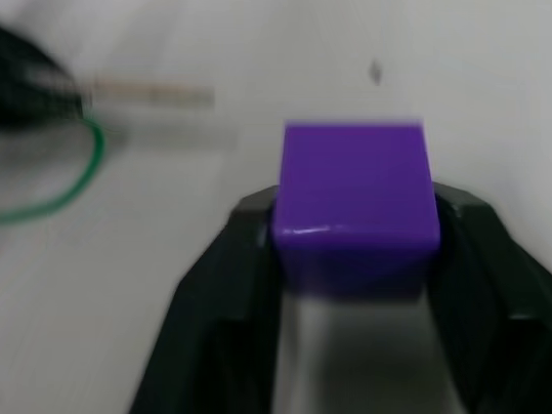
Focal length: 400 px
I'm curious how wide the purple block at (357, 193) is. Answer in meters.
0.030 meters

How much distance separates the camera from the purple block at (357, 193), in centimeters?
7.6 centimeters

